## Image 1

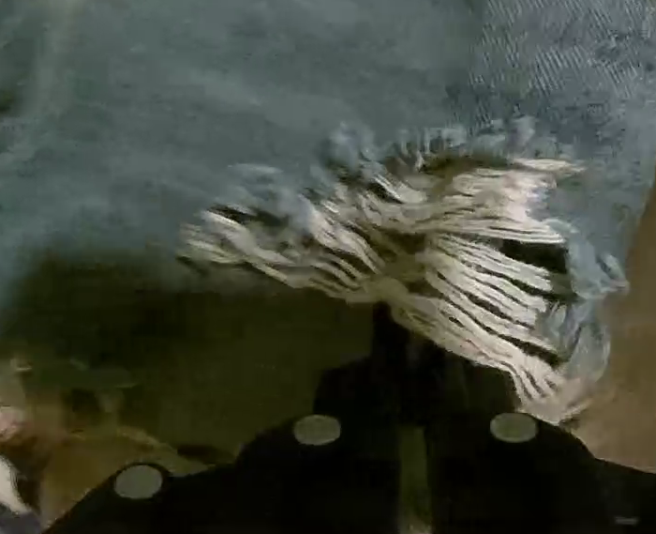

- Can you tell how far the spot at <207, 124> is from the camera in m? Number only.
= 0.171
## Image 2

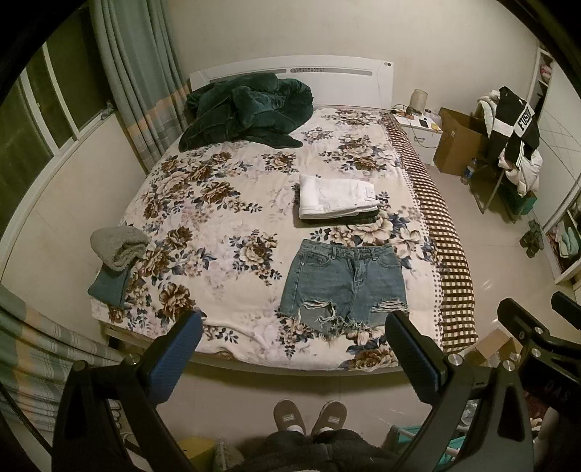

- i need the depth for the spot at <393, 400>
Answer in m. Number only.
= 0.841
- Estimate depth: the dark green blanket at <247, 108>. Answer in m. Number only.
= 1.190
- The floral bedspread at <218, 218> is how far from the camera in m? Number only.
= 0.948
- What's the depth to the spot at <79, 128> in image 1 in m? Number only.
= 0.178
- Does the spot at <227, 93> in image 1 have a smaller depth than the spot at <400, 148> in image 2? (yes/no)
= Yes
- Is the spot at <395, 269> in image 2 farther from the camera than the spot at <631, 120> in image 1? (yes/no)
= Yes
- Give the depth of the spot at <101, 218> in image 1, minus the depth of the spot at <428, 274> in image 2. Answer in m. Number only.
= -0.540
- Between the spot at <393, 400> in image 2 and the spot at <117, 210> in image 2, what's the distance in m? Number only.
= 2.043
